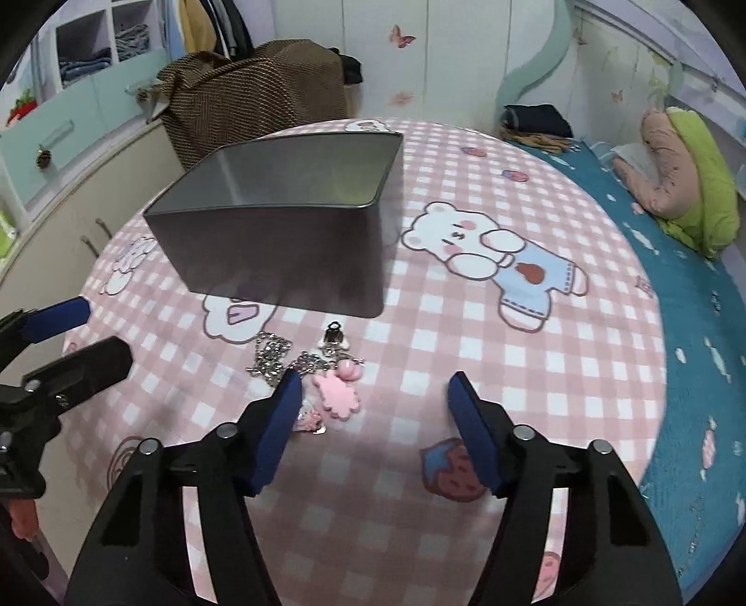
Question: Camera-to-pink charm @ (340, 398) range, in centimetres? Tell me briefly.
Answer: Maybe 12.4 cm.

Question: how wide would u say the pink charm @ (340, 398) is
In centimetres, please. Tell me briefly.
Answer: 1.5 cm or so.

